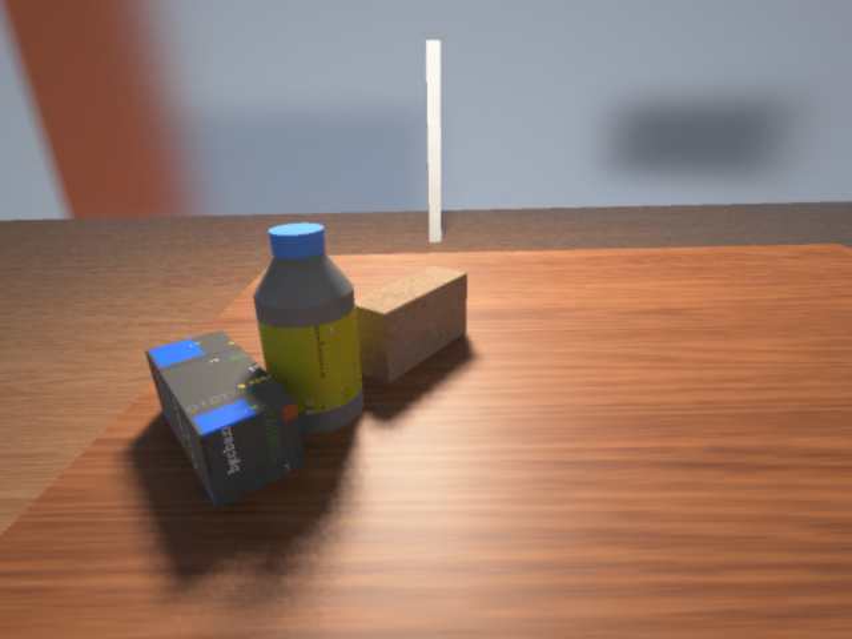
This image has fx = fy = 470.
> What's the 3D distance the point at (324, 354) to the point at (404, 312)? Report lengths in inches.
3.2
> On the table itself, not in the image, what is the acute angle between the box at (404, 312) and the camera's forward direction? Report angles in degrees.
36
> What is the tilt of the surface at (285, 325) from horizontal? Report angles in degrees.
89
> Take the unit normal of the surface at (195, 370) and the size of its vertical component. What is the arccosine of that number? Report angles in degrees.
0
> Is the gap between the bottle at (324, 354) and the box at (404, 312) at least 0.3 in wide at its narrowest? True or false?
True.
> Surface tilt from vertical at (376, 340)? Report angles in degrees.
0
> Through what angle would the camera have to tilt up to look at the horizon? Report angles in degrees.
24
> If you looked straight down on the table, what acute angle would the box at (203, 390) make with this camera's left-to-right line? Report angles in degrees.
50
